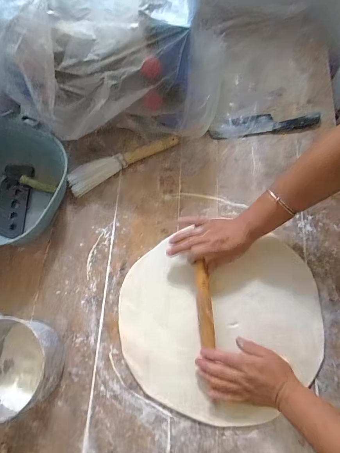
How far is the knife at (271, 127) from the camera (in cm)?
66.6
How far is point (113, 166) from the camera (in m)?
0.610
